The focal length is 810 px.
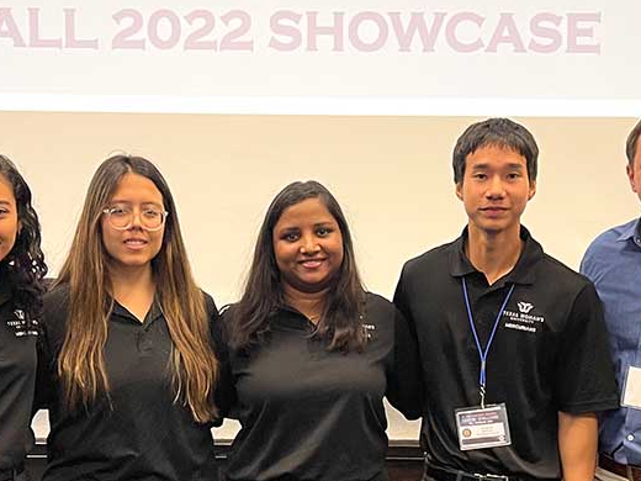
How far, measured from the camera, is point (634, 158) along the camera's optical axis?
197cm

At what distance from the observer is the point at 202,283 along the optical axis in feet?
9.30

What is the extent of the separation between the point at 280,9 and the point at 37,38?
82 centimetres

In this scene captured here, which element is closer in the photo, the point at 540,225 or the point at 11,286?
the point at 11,286

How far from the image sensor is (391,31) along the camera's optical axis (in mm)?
2790

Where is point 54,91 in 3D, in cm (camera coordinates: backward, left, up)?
(-271, 90, 50)

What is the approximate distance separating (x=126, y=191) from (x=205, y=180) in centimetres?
99

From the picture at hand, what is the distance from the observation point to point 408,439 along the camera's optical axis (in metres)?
2.87

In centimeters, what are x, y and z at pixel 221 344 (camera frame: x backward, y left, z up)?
(-194, 24, -25)

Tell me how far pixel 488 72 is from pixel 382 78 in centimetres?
36

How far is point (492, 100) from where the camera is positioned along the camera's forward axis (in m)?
2.84

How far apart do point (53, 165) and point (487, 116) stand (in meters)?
1.51

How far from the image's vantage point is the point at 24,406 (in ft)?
5.74

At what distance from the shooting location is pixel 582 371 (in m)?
1.88

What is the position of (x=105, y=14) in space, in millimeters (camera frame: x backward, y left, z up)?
(-2703, 721, 756)

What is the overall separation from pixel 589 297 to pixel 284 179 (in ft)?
4.07

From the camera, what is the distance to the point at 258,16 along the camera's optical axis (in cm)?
277

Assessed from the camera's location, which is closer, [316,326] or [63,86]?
[316,326]

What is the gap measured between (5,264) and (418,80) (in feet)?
5.16

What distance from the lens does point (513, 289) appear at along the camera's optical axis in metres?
1.90

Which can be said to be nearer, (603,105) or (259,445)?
(259,445)
